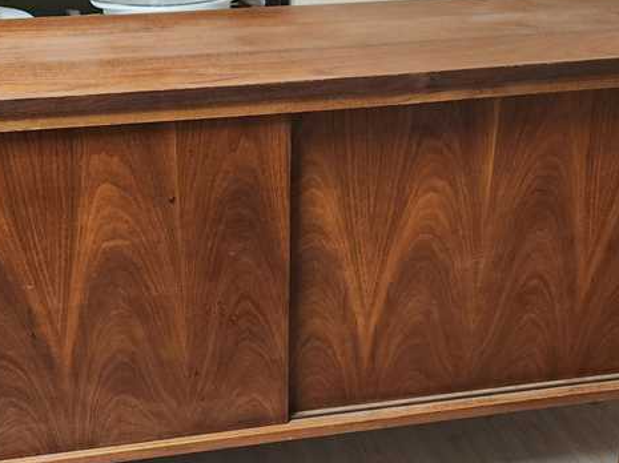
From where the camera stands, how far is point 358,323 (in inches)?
44.0

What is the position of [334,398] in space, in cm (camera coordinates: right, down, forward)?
(3, 22, 117)

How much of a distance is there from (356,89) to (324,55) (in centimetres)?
9

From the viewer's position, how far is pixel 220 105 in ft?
3.04

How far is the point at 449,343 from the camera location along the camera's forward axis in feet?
3.82

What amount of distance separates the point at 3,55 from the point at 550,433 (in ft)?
3.48

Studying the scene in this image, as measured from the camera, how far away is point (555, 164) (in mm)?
1089

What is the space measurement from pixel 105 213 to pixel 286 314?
255mm

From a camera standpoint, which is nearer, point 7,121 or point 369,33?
point 7,121

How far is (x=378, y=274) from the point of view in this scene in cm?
109

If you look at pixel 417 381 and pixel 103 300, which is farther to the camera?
pixel 417 381

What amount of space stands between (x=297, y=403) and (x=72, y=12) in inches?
31.1

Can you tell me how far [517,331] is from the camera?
1.18 m

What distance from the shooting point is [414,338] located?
1.15 m

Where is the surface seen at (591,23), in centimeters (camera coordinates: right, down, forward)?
(35, -26, 118)

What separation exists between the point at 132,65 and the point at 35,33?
199 mm

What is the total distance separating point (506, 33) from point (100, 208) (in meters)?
0.54

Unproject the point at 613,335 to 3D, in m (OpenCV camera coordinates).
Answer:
(0.41, 0.14, 1.23)

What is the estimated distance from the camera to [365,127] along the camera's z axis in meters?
1.01

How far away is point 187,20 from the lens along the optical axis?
46.5 inches

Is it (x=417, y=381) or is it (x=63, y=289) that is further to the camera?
(x=417, y=381)
